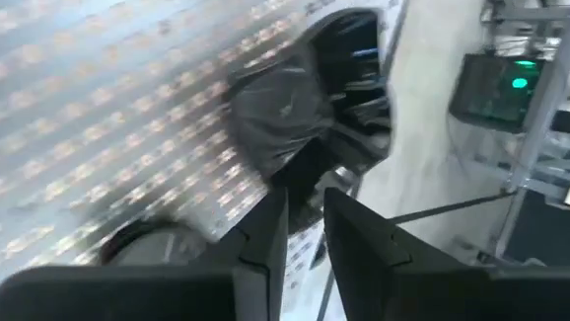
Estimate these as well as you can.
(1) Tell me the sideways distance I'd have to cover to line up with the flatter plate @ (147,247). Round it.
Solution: Left 13 cm.
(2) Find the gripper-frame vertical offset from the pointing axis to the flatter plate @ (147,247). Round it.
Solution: Down 13 cm.
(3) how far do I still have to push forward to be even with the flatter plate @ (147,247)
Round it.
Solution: Around 14 cm.
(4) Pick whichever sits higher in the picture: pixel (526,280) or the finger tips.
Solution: The finger tips.
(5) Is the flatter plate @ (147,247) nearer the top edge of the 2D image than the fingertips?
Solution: No.
